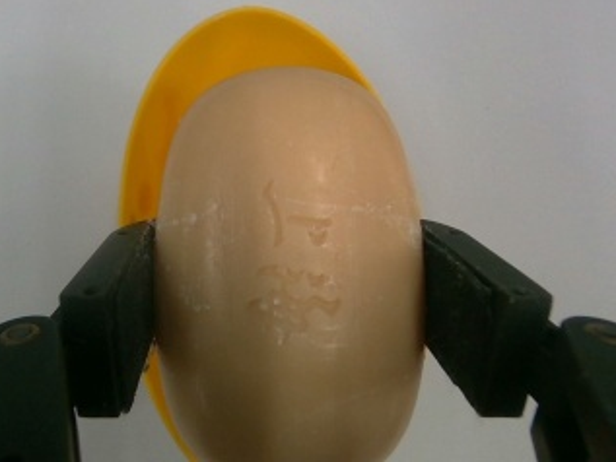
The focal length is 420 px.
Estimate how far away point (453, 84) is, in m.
0.172
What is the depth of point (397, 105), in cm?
17.0
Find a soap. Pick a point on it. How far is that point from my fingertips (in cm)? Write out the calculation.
Where the fingertips would meet: pixel (283, 253), depth ≈ 11.2 cm
Soap: pixel (288, 266), depth ≈ 7.4 cm
Ahead = object depth - fingertip depth = 7.4 - 11.2 = -3.8 cm
Right of the fingertips ≈ -0.2 cm
Down from the fingertips ≈ 0.0 cm
Straight-line distance = √(ahead² + right² + down²) = √((-3.8)² + (-0.2)² + 0.0²) = 3.8 cm
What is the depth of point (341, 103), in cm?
8.4
